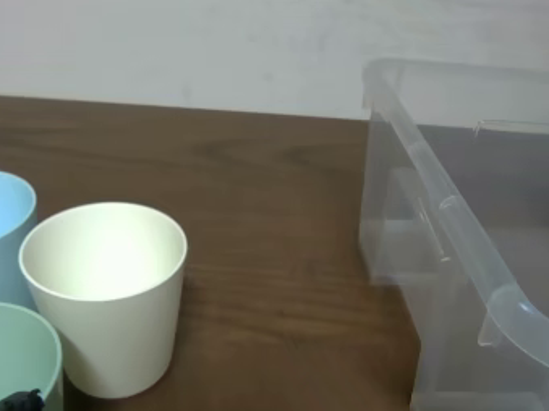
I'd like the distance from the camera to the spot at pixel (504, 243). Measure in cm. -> Close to 42.1 cm.
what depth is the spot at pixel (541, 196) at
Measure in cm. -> 41.7 cm or so.
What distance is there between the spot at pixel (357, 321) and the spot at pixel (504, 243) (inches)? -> I get 6.3 in.
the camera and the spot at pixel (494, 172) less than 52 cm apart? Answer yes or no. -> Yes
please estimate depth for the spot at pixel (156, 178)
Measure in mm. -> The depth is 475 mm.
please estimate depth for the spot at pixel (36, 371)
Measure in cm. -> Roughly 22.4 cm from the viewpoint.
